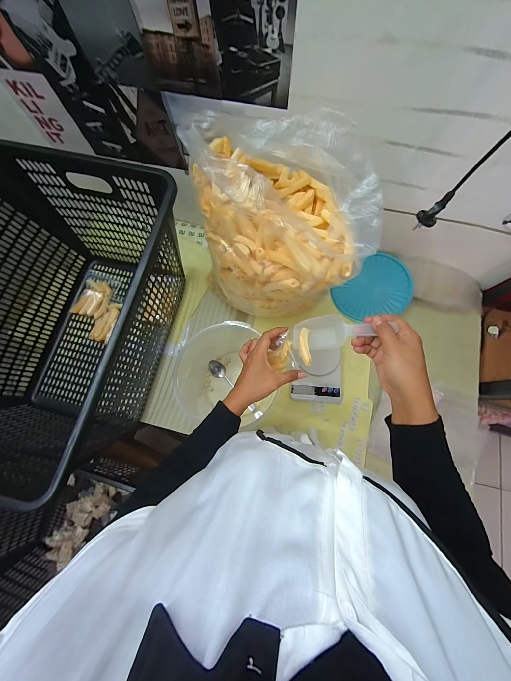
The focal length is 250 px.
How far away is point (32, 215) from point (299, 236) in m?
0.660

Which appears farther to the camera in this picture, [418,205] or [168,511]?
[418,205]

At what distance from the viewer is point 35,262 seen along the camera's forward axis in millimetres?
640

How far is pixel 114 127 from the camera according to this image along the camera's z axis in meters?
0.545

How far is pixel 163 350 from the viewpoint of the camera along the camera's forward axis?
688 millimetres

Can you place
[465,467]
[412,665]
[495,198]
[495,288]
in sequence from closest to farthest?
[412,665]
[495,198]
[465,467]
[495,288]

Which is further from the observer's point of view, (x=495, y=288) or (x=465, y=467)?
(x=495, y=288)

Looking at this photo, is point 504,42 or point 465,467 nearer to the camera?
point 504,42

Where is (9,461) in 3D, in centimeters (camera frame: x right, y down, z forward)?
(-70.0, 34.4, 70.9)

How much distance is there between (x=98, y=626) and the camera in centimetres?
15.4

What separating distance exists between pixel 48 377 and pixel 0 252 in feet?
1.088

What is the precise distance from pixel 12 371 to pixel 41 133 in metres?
0.587

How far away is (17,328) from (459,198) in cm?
105.8

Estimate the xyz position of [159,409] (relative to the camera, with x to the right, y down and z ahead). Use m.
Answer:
(-0.255, 0.183, 0.664)

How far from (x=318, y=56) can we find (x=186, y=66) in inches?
8.29

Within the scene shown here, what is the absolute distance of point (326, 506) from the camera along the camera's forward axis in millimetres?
238

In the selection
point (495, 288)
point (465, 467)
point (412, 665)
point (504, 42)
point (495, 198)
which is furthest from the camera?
point (495, 288)

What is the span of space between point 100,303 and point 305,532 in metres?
0.761

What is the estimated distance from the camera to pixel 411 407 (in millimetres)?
327

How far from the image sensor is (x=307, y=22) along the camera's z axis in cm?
33.0

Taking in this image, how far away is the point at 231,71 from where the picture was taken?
402mm

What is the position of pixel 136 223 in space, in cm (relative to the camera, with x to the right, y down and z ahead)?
(-28.4, -28.0, 59.6)

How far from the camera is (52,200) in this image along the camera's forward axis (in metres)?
0.588
